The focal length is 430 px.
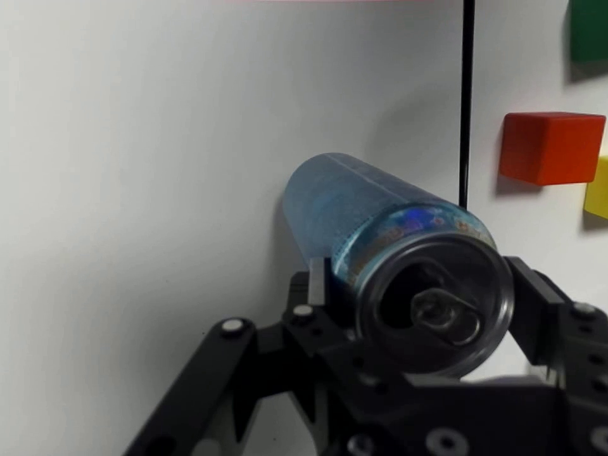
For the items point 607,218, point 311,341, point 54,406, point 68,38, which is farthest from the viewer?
point 607,218

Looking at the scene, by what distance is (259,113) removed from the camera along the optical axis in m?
0.30

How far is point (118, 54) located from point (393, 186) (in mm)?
208

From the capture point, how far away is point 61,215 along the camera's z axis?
11.85 inches

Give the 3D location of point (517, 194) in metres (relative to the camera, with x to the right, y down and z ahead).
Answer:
(0.185, -0.029, 0.365)

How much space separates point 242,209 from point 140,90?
0.341 feet

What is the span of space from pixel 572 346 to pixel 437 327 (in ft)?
0.16

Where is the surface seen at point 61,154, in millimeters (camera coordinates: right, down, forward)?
(-156, -48, 289)

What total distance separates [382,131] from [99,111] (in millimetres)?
194

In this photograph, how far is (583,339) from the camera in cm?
10.4

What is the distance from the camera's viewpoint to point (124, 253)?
31.7 cm

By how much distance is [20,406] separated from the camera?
1.112ft

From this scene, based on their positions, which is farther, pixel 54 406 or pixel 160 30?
pixel 54 406

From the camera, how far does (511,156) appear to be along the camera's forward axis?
33.8 cm

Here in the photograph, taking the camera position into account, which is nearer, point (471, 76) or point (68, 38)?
point (68, 38)

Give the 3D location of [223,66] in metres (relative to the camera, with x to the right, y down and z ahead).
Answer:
(-0.053, -0.107, 0.291)

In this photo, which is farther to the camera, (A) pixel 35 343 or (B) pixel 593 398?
(A) pixel 35 343

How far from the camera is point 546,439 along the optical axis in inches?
2.92

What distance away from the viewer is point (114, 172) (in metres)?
0.30

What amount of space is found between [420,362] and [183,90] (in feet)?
0.76

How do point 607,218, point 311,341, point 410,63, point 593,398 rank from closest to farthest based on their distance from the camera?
point 593,398
point 311,341
point 410,63
point 607,218

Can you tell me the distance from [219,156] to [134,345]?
161 millimetres

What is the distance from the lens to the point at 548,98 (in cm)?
34.2
